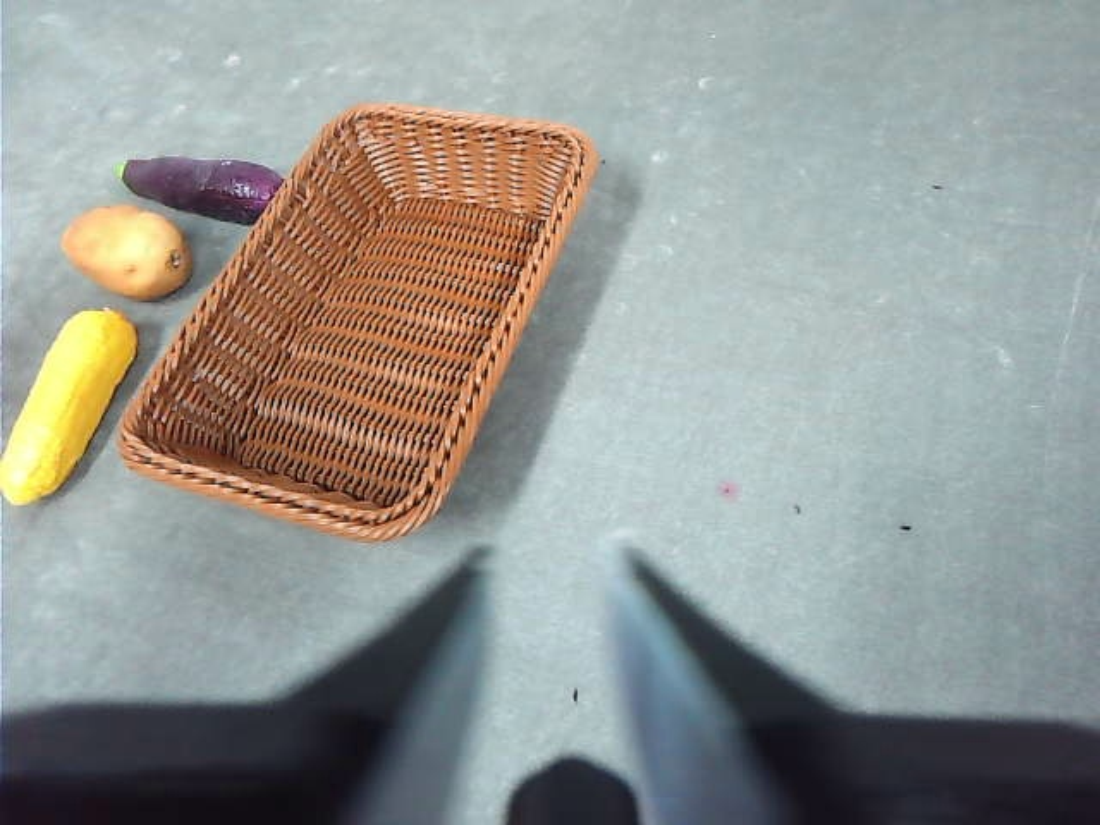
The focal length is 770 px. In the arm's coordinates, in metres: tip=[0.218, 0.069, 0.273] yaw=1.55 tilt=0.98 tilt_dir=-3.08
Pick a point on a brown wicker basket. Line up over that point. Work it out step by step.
Brown wicker basket: pixel (318, 394)
Spot straight below the gripper: (631, 798)
Offset right in the picture ≈ -0.178 m
Offset up in the picture ≈ 0.218 m
Picture right, in the arm's axes = (cos(yaw), sin(yaw)) = (cos(1.55), sin(1.55)) = (0.021, 1.000)
Picture up, in the arm's axes = (-sin(yaw), cos(yaw)) = (-1.000, 0.021)
Move = offset right × picture right + offset up × picture up = -0.178 × (0.021, 1.000) + 0.218 × (-1.000, 0.021) = (-0.222, -0.173) m
Goal = tip + move = (0.218, 0.069) + (-0.222, -0.173) = (-0.004, -0.104) m
Length of the move = √((-0.222)² + (-0.173)²) = 0.281 m
Lined up before moving (within 0.02 m)? 0.281 ≥ 0.02, so no
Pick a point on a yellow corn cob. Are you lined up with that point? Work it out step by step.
Yellow corn cob: pixel (93, 351)
Spot straight below the gripper: (631, 798)
Offset right in the picture ≈ -0.313 m
Offset up in the picture ≈ 0.243 m
Picture right, in the arm's axes = (cos(yaw), sin(yaw)) = (cos(1.55), sin(1.55)) = (0.021, 1.000)
Picture up, in the arm's axes = (-sin(yaw), cos(yaw)) = (-1.000, 0.021)
Move = offset right × picture right + offset up × picture up = -0.313 × (0.021, 1.000) + 0.243 × (-1.000, 0.021) = (-0.250, -0.308) m
Goal = tip + move = (0.218, 0.069) + (-0.250, -0.308) = (-0.032, -0.239) m
Length of the move = √((-0.250)² + (-0.308)²) = 0.397 m
Lined up (within 0.02 m)? 0.397 ≥ 0.02, so no
